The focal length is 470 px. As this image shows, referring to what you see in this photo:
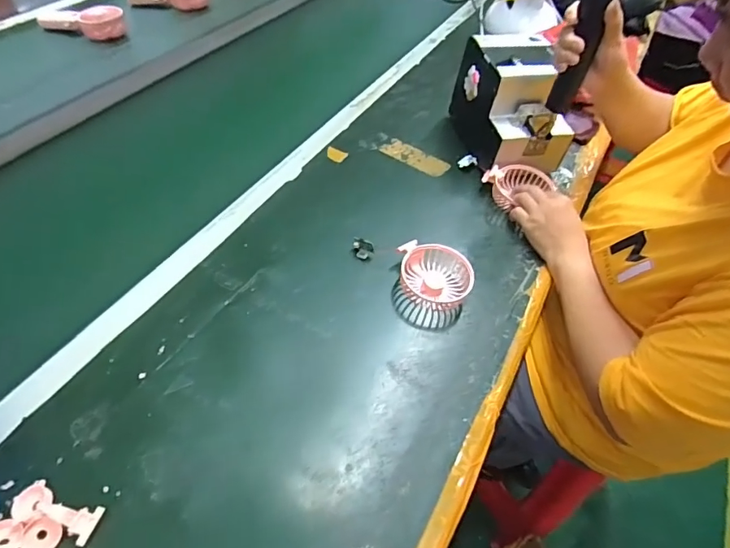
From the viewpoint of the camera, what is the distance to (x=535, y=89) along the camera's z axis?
66.8 centimetres

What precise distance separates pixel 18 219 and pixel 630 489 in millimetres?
1304

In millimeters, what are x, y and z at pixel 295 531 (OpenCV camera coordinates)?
(-63, 231, 420)

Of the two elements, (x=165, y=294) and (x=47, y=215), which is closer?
(x=165, y=294)

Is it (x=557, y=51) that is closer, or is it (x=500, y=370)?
(x=500, y=370)

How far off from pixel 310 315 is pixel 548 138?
17.62 inches

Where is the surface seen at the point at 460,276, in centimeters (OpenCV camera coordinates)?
(12.0, 0.3, 58.7)

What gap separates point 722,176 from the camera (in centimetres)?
51.2

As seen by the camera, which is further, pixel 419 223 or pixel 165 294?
pixel 419 223

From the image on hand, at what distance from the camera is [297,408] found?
48.9 cm

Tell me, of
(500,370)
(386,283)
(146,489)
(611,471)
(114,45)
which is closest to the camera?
(146,489)

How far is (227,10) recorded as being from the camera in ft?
3.623

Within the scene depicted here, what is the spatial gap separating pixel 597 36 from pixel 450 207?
0.907ft

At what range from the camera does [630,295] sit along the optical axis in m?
0.530

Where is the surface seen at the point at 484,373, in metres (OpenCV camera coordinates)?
(0.134, 0.112, 0.527)

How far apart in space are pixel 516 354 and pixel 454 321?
80mm

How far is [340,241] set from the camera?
2.055ft

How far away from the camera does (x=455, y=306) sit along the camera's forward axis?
58.6cm

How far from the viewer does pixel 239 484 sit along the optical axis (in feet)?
1.437

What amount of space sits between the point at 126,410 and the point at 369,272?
0.313m

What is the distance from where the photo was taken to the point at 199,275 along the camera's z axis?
575mm

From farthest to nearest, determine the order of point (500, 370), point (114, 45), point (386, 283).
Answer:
1. point (114, 45)
2. point (386, 283)
3. point (500, 370)

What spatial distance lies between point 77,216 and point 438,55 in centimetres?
73.9
